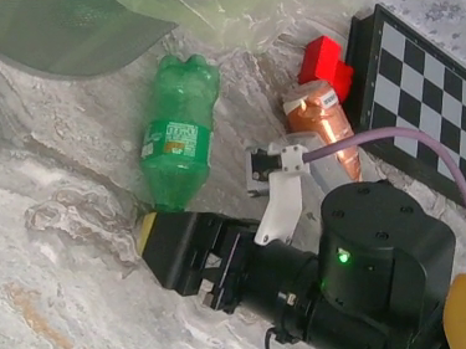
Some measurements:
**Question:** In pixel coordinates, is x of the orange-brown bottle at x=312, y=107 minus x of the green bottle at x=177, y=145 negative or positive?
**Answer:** positive

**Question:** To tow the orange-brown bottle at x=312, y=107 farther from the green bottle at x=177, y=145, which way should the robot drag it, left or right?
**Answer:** right

